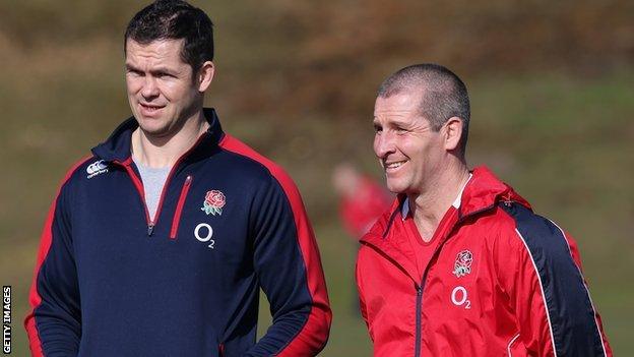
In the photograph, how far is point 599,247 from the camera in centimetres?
5594

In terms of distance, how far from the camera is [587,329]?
11.0 metres

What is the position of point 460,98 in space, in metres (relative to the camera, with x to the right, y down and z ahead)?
(0.55, -0.31, 11.70)

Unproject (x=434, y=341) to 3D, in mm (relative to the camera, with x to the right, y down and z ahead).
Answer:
(430, 595, 11211)

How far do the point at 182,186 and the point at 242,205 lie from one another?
26 centimetres

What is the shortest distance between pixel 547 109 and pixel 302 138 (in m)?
6.03

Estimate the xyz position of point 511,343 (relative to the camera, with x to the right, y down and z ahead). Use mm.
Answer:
(704, 595, 11078)

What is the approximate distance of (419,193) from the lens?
11641 millimetres

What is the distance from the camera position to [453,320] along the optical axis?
1116 centimetres

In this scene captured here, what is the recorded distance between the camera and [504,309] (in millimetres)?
11070

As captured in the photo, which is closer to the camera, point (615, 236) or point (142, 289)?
point (142, 289)

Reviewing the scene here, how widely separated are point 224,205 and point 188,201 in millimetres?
142

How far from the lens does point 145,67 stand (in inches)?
448

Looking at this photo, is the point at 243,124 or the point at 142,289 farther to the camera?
the point at 243,124

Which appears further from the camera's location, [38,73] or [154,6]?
[38,73]

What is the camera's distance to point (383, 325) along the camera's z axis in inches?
453

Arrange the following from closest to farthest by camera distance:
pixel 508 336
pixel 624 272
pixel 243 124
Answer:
pixel 508 336
pixel 624 272
pixel 243 124

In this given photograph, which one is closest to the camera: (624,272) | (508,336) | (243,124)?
(508,336)

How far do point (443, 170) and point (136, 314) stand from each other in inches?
51.0

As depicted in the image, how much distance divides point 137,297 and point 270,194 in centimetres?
67

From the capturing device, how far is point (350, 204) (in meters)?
44.7

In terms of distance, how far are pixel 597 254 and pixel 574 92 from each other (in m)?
22.5

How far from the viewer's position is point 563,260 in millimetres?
10992
